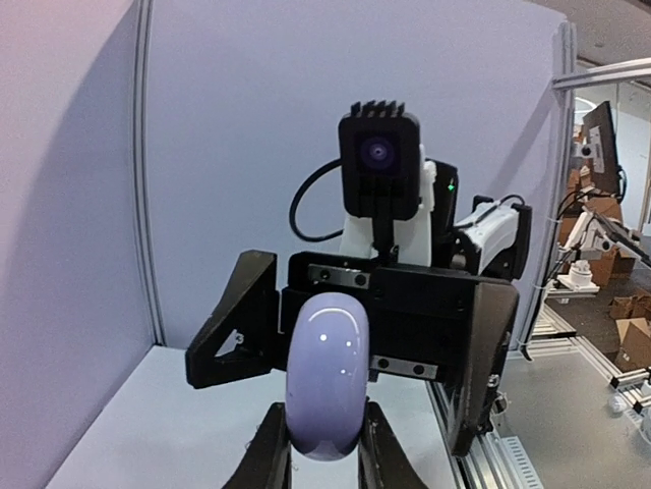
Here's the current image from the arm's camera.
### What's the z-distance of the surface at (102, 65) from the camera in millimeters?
Approx. 550 millimeters

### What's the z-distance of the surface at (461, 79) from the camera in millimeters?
Approx. 677 millimeters

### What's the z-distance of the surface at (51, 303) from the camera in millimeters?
Approx. 469 millimeters

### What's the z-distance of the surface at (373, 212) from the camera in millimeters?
Approx. 165 millimeters

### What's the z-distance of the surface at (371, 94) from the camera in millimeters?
Approx. 698 millimeters

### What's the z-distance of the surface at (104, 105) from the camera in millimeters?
Approx. 588 millimeters

